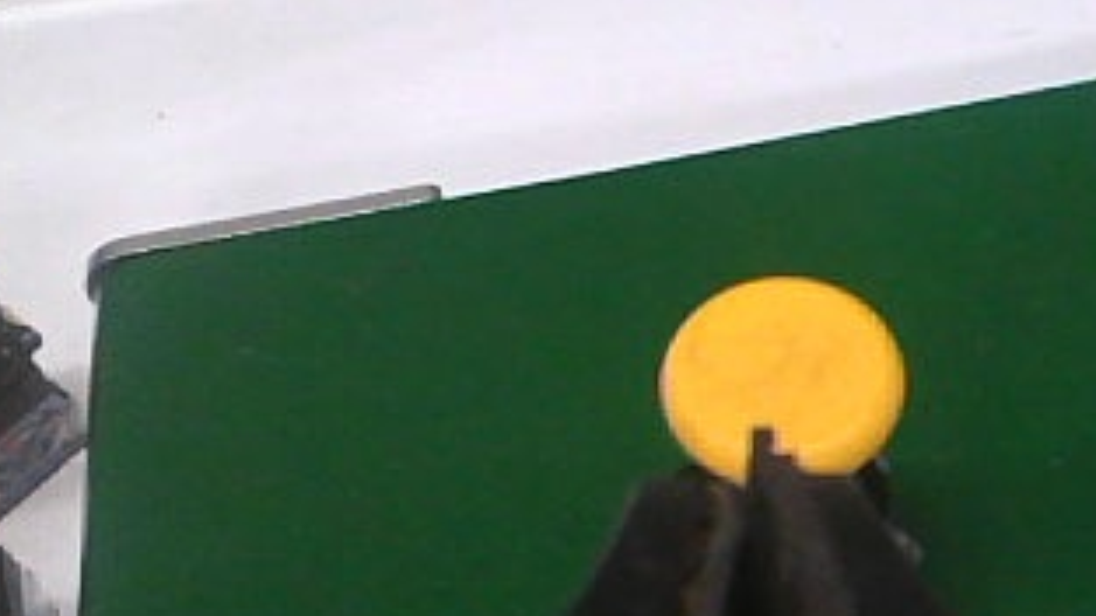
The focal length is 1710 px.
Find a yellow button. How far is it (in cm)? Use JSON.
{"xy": [793, 358], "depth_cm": 29.3}
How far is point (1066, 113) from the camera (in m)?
0.390
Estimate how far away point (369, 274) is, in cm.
37.3
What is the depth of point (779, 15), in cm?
51.0
